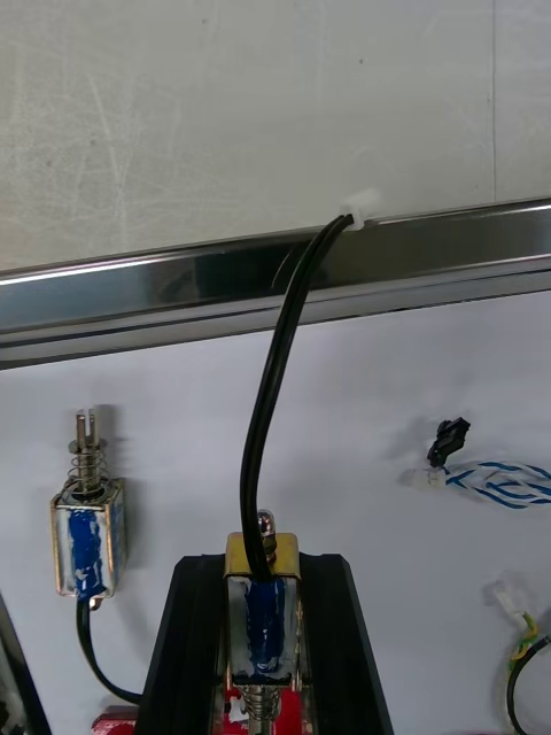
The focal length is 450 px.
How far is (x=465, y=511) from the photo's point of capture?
0.448 ft

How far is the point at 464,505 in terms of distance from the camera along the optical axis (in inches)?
5.36

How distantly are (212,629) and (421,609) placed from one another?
95 mm

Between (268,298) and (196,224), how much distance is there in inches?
1.42

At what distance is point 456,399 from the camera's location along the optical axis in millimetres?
127

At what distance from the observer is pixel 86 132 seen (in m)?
0.107

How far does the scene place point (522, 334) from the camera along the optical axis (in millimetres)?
123

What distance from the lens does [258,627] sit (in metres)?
0.089

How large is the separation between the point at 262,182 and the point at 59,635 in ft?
0.491

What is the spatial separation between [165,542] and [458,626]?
0.101 metres

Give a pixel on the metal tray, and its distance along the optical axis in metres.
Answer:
[379, 254], 0.088 metres

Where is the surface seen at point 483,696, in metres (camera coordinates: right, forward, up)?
(0.077, 0.157, -0.119)

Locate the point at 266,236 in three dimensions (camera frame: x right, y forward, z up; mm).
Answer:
(0, 87, 23)

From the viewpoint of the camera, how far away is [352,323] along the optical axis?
12.1 centimetres

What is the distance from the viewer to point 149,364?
121 millimetres

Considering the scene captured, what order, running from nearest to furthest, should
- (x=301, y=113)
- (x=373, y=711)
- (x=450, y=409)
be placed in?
1. (x=373, y=711)
2. (x=301, y=113)
3. (x=450, y=409)

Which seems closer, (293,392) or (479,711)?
(293,392)

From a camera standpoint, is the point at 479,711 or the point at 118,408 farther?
the point at 479,711
